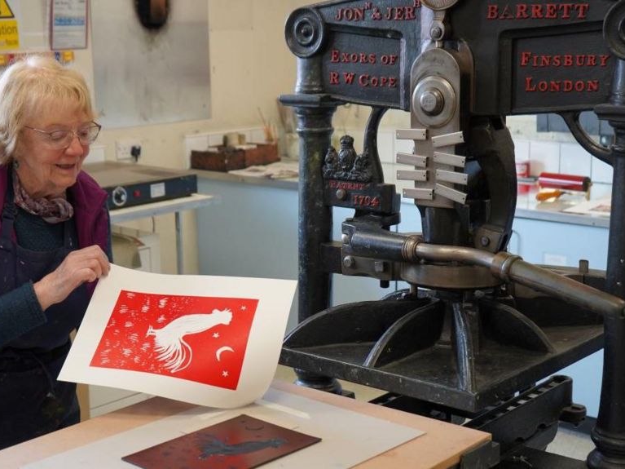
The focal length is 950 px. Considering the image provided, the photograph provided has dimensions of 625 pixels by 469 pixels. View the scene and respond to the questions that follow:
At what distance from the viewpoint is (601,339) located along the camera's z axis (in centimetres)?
152

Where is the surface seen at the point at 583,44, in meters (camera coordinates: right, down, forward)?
(0.37, -0.26, 1.33)

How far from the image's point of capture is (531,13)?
53.0 inches

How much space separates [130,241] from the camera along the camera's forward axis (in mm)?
3627

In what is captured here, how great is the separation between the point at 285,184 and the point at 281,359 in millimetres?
2542

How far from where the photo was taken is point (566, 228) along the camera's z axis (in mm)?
3371

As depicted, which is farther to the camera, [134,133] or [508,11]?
[134,133]

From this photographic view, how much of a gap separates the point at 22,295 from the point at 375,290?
2.44 m

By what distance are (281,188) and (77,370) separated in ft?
8.87

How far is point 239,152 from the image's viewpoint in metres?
4.39

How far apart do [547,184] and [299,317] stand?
2.29m

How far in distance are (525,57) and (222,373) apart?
2.12 feet

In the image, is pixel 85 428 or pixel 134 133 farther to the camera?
pixel 134 133

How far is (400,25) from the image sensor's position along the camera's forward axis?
4.89 feet

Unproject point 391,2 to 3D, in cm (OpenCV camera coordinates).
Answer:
(12, -36, 150)

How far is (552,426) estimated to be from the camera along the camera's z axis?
1.63 m

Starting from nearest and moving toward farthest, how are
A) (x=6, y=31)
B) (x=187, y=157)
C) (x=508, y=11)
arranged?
(x=508, y=11), (x=6, y=31), (x=187, y=157)

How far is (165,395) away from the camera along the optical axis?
142 cm

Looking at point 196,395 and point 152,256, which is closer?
point 196,395

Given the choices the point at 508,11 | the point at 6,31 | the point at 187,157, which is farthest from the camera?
the point at 187,157

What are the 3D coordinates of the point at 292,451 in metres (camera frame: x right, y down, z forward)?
(-0.03, 0.29, 1.29)

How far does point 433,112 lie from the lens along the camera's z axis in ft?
4.60

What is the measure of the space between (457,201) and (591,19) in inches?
12.3
